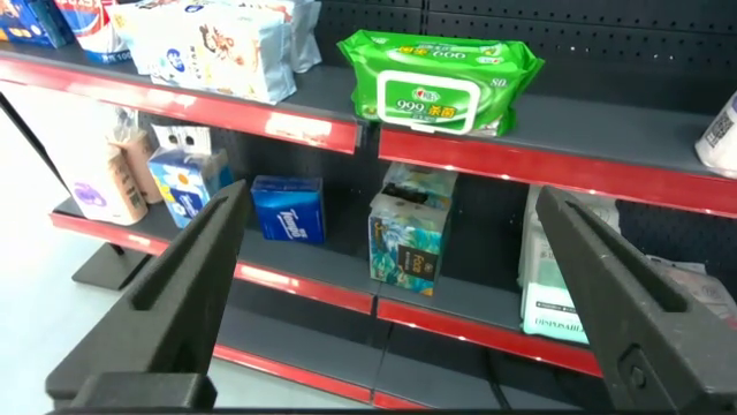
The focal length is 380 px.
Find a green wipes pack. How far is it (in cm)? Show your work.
Location: (441, 85)
Edges: (357, 78), (522, 90)
Apparent size = √((522 - 357)² + (90 - 78)²) = 165 px
Actual size ≈ 18.5 cm
Depth = focal length × actual size / apparent size = 380 × 18.5 / 165 = 42.6 cm
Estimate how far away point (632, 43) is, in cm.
60.0
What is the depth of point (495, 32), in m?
0.647
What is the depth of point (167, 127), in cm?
78.2
